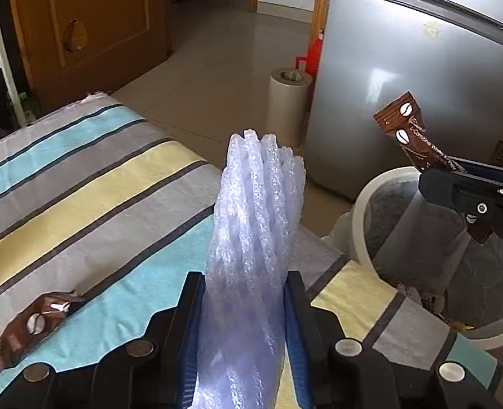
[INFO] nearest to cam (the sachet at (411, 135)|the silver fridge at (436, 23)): The sachet.
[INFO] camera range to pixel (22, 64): 0.935 m.
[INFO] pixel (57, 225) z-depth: 0.253 m.
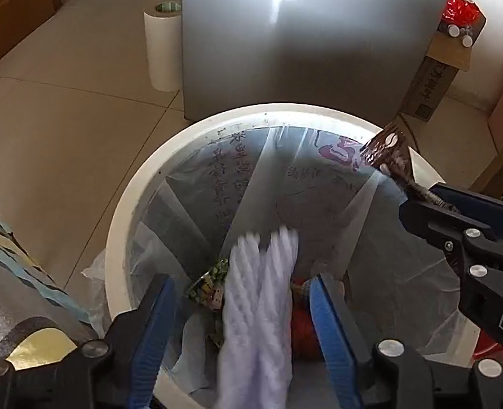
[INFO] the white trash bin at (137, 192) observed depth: 0.208 m.
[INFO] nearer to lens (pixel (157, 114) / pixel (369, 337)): Pixel (369, 337).
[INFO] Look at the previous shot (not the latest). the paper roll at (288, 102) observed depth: 1.031 m.
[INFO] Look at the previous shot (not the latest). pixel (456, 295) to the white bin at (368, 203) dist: 0.236 m.
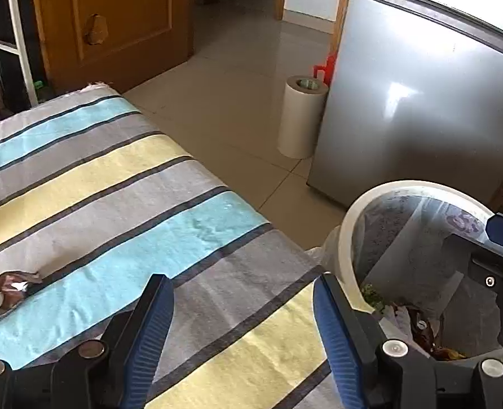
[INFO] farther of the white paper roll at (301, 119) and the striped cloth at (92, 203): The white paper roll.
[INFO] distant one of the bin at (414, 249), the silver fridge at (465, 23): The silver fridge.
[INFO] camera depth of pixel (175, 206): 0.263 m.
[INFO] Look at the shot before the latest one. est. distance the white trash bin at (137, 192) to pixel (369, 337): 0.166 m.
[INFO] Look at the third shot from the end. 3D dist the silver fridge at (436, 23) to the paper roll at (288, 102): 0.540 m.
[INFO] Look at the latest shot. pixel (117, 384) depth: 0.069 m.
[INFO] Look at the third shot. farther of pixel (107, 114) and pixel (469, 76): Pixel (469, 76).
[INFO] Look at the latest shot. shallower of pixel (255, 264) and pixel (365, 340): Pixel (365, 340).
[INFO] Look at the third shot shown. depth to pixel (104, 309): 0.197 m.
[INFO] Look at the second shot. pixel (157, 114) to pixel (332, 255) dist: 0.719 m.
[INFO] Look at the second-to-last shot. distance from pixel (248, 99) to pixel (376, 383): 0.721 m.
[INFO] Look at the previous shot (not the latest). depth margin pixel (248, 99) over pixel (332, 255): 0.384 m.
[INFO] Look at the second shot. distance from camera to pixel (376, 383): 0.071 m.
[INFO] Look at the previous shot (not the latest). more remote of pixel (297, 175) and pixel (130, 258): Pixel (297, 175).
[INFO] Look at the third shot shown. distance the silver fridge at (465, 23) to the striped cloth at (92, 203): 0.699 m.
